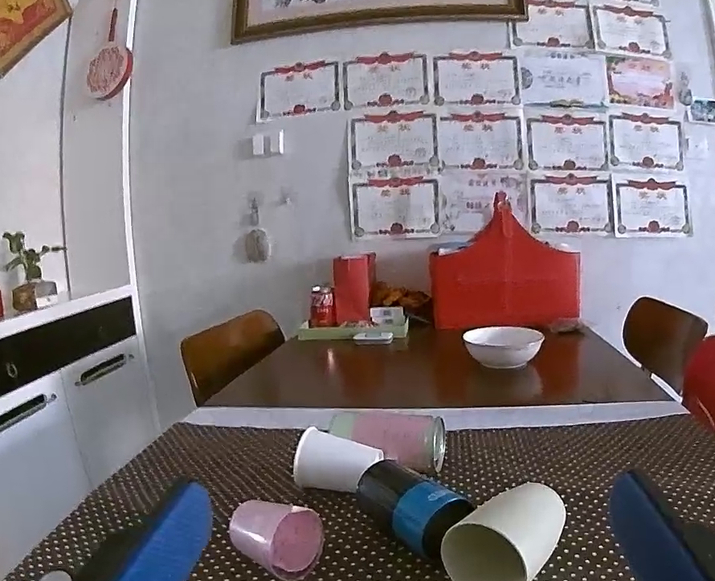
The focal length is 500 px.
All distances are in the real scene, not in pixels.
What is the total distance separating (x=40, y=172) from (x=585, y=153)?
1947 mm

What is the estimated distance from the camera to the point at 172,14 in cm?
157.0

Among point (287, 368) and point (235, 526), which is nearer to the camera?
point (235, 526)

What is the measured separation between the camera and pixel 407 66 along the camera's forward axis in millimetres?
1462

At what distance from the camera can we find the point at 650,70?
4.288ft

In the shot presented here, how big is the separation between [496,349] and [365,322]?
535 millimetres

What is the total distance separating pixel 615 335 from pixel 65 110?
2.232 meters

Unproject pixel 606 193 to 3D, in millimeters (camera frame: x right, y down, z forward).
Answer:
(773, -323, 1401)

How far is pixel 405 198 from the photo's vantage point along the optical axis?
59.97 inches

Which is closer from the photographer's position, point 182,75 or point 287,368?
point 287,368

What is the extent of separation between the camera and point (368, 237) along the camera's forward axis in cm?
156.1

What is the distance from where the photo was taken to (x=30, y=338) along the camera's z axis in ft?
3.884

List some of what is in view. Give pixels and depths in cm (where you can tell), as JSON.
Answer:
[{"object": "white bowl", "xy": [503, 345]}, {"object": "cream cup", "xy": [505, 542]}, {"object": "white paper cup", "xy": [332, 458], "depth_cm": 52.5}, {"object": "pink cup", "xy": [276, 538], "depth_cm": 37.9}]

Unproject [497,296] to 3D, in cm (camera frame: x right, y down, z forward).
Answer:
(37.9, 1.2, 130.4)

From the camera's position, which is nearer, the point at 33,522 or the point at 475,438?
the point at 475,438

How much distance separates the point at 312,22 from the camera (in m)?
1.478

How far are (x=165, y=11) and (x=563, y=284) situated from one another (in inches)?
67.32

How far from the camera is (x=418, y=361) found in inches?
41.81
